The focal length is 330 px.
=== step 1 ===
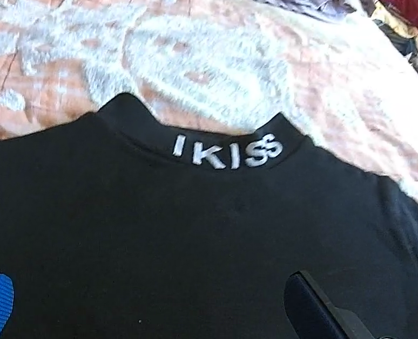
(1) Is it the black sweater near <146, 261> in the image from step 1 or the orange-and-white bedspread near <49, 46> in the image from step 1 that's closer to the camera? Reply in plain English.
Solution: Of the black sweater near <146, 261> in the image from step 1 and the orange-and-white bedspread near <49, 46> in the image from step 1, the shallower in depth is the black sweater.
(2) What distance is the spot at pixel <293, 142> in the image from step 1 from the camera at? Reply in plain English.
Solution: The spot at pixel <293, 142> in the image from step 1 lies at roughly 263 millimeters from the camera.
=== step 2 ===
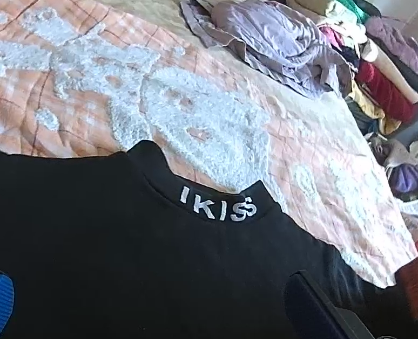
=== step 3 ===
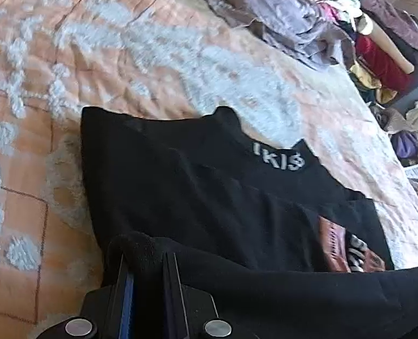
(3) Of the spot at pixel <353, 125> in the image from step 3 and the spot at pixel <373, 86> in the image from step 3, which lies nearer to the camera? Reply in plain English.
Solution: Between the spot at pixel <373, 86> in the image from step 3 and the spot at pixel <353, 125> in the image from step 3, the nearer to the camera turns out to be the spot at pixel <353, 125> in the image from step 3.
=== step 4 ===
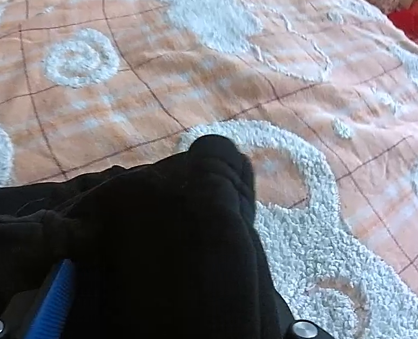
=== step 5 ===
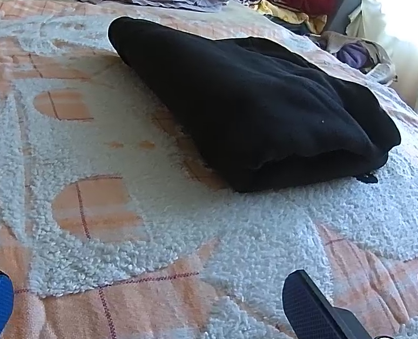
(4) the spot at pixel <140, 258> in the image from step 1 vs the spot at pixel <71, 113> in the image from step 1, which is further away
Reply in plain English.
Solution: Comparing the spot at pixel <71, 113> in the image from step 1 and the spot at pixel <140, 258> in the image from step 1, the more distant object is the spot at pixel <71, 113> in the image from step 1.
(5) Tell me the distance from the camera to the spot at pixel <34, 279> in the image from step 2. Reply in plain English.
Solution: The estimated depth of the spot at pixel <34, 279> in the image from step 2 from the camera is 151 millimeters.
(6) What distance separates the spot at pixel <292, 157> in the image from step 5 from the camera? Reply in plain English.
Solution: The photo places the spot at pixel <292, 157> in the image from step 5 at a depth of 218 millimeters.
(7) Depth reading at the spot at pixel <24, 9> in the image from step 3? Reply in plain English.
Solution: As far as I can tell, the spot at pixel <24, 9> in the image from step 3 is 289 millimeters from the camera.
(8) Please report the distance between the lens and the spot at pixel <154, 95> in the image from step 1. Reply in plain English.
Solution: The spot at pixel <154, 95> in the image from step 1 lies at roughly 264 millimeters from the camera.
